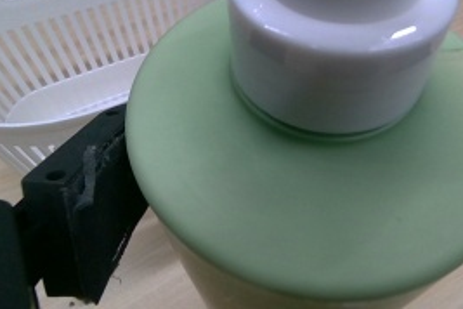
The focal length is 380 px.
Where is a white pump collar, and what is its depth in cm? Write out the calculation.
Location: (344, 14)
Endpoints: (229, 13), (453, 13)
Size in the image = 453 - 229 = 224 px
Real size ~ 3.2 cm
Depth = focal length * real size / size in the image = 380 * 3.2 / 224 = 5.4 cm
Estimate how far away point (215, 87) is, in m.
0.071
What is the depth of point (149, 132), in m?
0.067
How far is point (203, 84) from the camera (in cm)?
7.2
